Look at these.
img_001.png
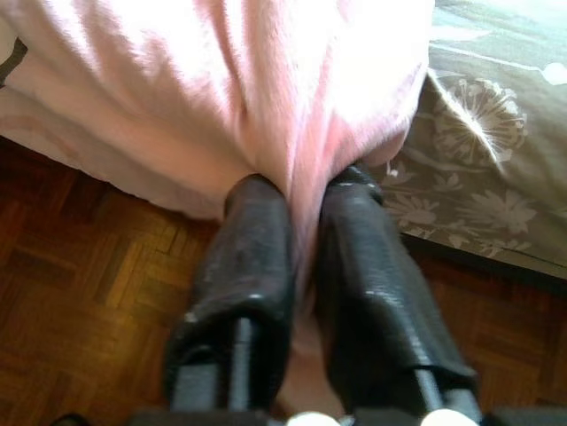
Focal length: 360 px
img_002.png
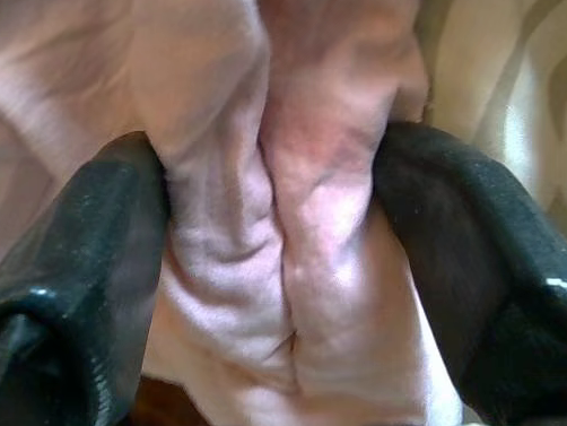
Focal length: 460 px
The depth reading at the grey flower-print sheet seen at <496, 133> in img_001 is 32 cm.
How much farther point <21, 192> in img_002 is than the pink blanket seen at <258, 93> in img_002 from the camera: 3 cm.
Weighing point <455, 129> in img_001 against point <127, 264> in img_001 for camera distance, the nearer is point <455, 129> in img_001.
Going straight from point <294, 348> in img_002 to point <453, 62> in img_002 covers 7 cm.
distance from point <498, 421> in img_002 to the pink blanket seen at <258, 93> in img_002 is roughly 6 cm
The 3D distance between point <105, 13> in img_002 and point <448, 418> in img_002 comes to 11 cm.
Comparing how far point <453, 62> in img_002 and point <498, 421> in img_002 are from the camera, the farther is point <453, 62> in img_002.
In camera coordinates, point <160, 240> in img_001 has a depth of 70 cm.
